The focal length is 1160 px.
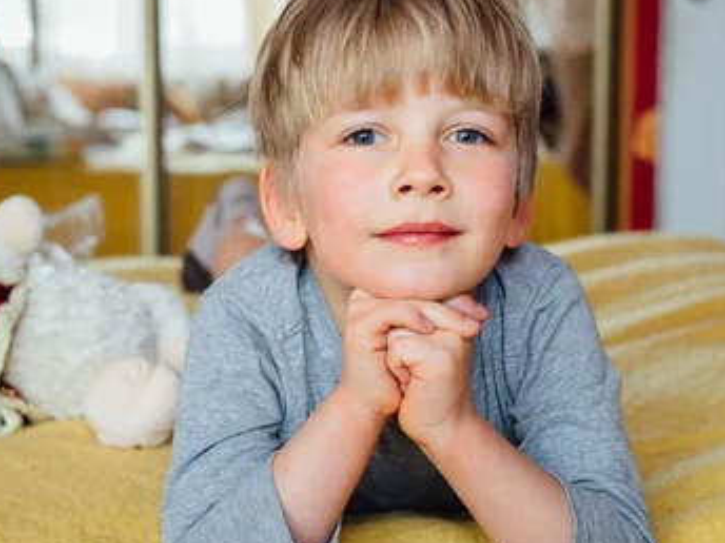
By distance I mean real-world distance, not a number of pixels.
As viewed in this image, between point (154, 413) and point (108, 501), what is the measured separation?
0.47 feet

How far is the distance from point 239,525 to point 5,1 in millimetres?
2843

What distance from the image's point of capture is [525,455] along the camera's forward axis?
0.84 metres

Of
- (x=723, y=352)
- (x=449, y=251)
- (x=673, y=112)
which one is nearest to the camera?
(x=449, y=251)

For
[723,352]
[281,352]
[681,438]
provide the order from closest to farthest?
[281,352], [681,438], [723,352]

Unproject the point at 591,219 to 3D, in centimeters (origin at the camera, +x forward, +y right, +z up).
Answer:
(349, 69, 16)

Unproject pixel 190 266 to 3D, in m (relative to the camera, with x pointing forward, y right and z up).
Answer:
(1.72, -0.25, 0.01)

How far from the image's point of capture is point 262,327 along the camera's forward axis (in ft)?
2.94

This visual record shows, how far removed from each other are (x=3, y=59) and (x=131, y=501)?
2.63 m

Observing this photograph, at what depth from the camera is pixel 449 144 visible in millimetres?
779

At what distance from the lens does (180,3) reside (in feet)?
10.8

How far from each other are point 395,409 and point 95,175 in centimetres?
256

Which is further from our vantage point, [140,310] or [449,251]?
[140,310]

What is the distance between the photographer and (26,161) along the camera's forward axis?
3180 millimetres

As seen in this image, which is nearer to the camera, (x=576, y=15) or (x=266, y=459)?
(x=266, y=459)

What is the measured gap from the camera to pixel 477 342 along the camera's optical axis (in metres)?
0.92

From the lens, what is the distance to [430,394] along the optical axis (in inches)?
28.7

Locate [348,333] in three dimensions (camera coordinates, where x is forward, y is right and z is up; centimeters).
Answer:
(74, -1, -4)

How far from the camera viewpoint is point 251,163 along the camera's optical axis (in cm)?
317

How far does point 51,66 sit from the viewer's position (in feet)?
11.0

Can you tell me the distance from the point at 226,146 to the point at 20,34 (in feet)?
2.21

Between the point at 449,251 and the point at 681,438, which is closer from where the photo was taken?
the point at 449,251

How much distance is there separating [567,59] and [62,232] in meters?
2.34
